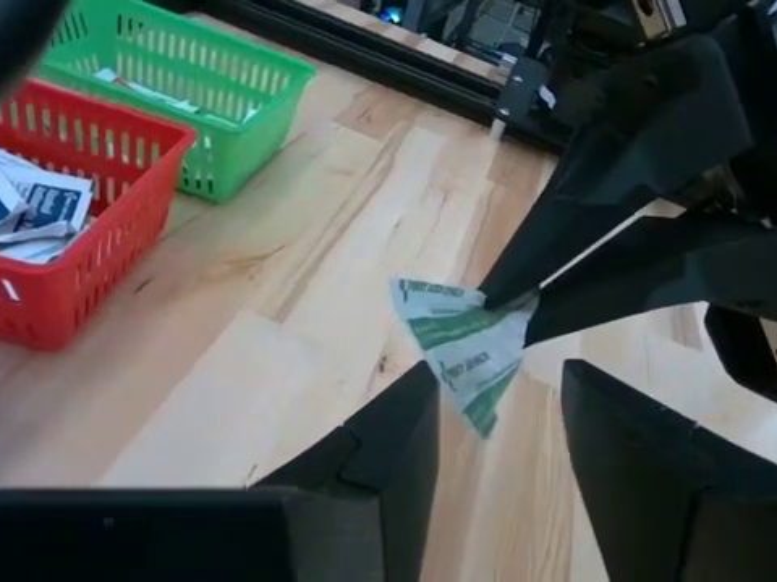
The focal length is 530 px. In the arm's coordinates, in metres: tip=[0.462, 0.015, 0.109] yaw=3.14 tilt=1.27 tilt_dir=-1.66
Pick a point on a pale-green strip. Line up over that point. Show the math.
Pale-green strip: pixel (462, 350)
Going straight down, the gripper lands at: (493, 412)
Offset right in the picture ≈ -0.008 m
Offset up in the picture ≈ 0.012 m
Picture right, in the arm's axes = (cos(yaw), sin(yaw)) = (cos(3.14), sin(3.14)) = (-1.000, 0.002)
Picture up, in the arm's axes = (-sin(yaw), cos(yaw)) = (-0.002, -1.000)
Move = offset right * picture right + offset up * picture up = -0.008 * (-1.000, 0.002) + 0.012 * (-0.002, -1.000) = (0.008, -0.012) m
Goal = tip + move = (0.462, 0.015) + (0.008, -0.012) = (0.470, 0.003) m
Distance to move = sqrt(0.008^2 + (-0.012)^2) = 0.014 m
Lined up already (within 0.02 m)? 0.014 < 0.02, so yes
